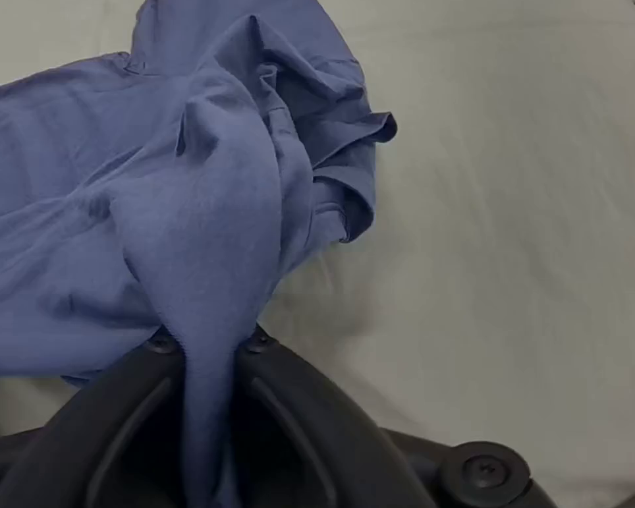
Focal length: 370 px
(1) distance from camera to the spot at pixel <49, 45>?
A: 29.4 centimetres
B: 16.9 centimetres
C: 9.8 centimetres
Solution: A
(2) distance from camera to the spot at pixel <412, 340>?
A: 22.3 centimetres
B: 43.6 centimetres
Solution: A
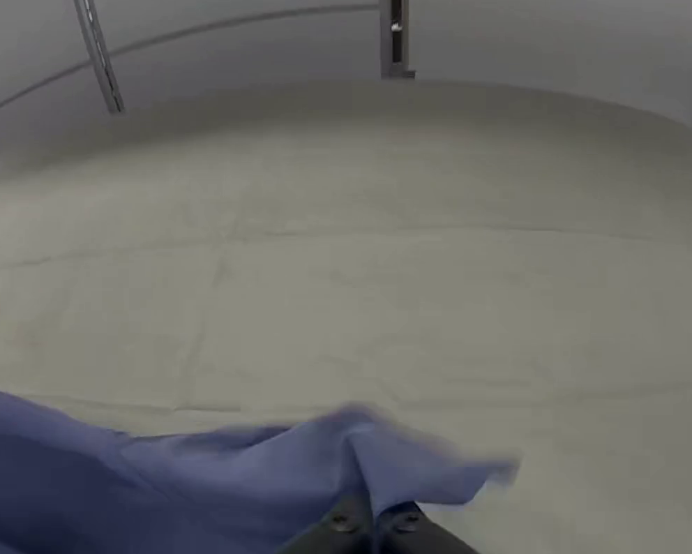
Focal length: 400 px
(3) distance from camera to the spot at pixel <121, 282>?
A: 40.8 centimetres
B: 8.6 centimetres
C: 88.8 centimetres
D: 18.7 centimetres
Solution: A
(4) distance from camera to the spot at pixel <224, 236>?
A: 139.6 centimetres
B: 78.5 centimetres
C: 44.1 centimetres
D: 24.8 centimetres
Solution: C
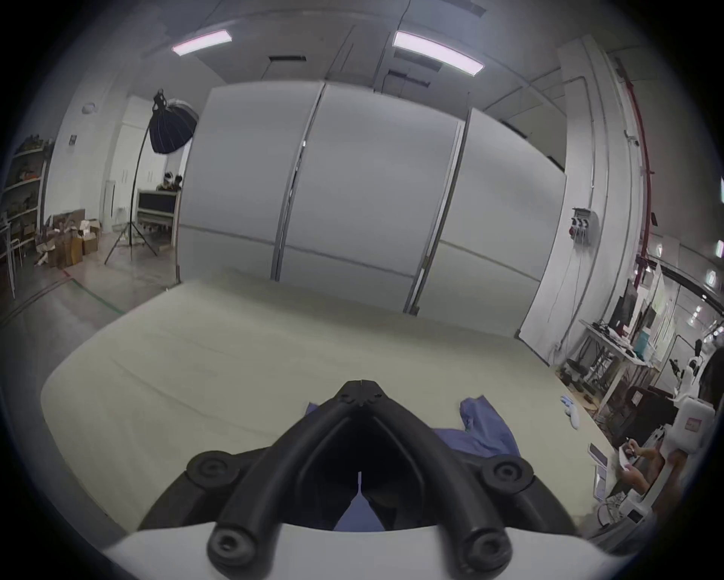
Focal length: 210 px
(5) distance from camera to the spot at pixel <500, 206>?
A: 448.1 centimetres
B: 132.3 centimetres
C: 71.9 centimetres
D: 243.5 centimetres
Solution: B
(6) distance from camera to the spot at pixel <391, 238>?
A: 206.5 centimetres
B: 95.4 centimetres
C: 140.4 centimetres
Solution: C
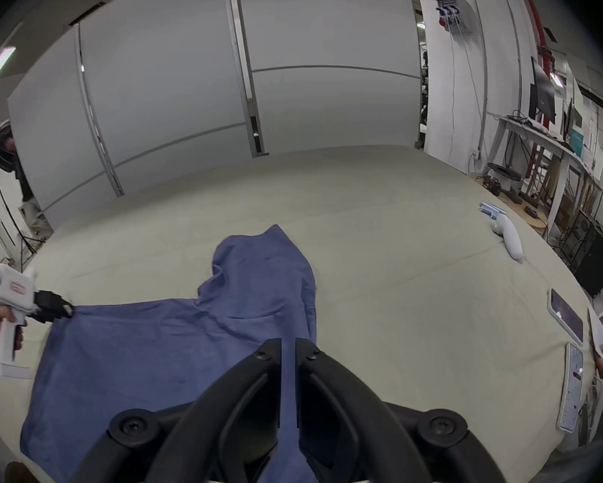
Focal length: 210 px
(7) distance from camera to the spot at pixel <388, 400>?
A: 26.0 centimetres
B: 11.6 centimetres
C: 17.4 centimetres
Solution: C
(8) distance from camera to the spot at pixel <276, 244>?
A: 67.6 centimetres
B: 19.5 centimetres
C: 36.3 centimetres
D: 126.0 centimetres
Solution: C
